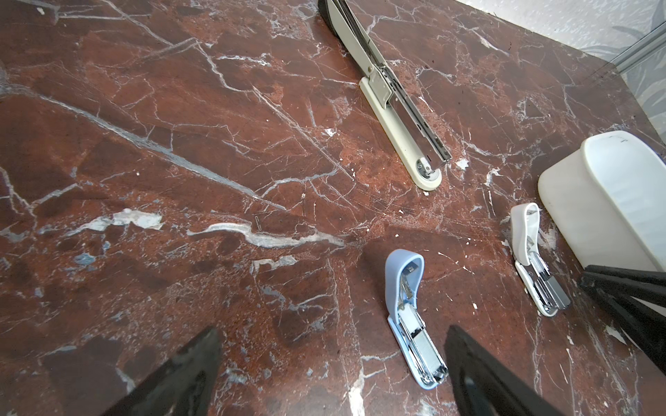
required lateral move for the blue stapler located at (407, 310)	Right
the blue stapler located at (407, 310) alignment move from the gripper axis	63 millimeters to the right, 67 millimeters down
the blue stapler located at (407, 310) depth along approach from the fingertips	72 millimeters
